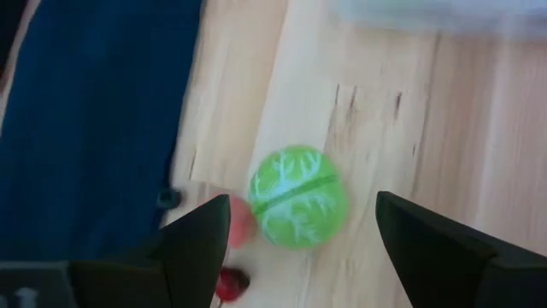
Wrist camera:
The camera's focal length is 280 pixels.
Q: closer one? the spot at (273, 25) / the spot at (487, 183)
(1) the spot at (273, 25)
(2) the spot at (487, 183)
A: 2
Q: distance camera the spot at (179, 173)
(1) 19 centimetres
(2) 39 centimetres
(3) 27 centimetres
(4) 13 centimetres
A: 1
Q: how far the spot at (520, 93) from the spot at (273, 25)
(1) 15 centimetres
(2) 9 centimetres
(3) 3 centimetres
(4) 5 centimetres
A: 1
Q: please estimate depth for the spot at (373, 95)
(1) 77 centimetres
(2) 17 centimetres
(3) 8 centimetres
(4) 36 centimetres
A: 2
Q: Measure the spot at (373, 95) to the spot at (179, 173), straight line.
(1) 13 centimetres
(2) 8 centimetres
A: 1
Q: Identify whichever of the spot at (134, 243) and the spot at (520, 93) lies farther from the camera.
(1) the spot at (134, 243)
(2) the spot at (520, 93)
A: 1
Q: The spot at (194, 202): more than 13 centimetres from the lens or not?
(1) Yes
(2) No
A: 1
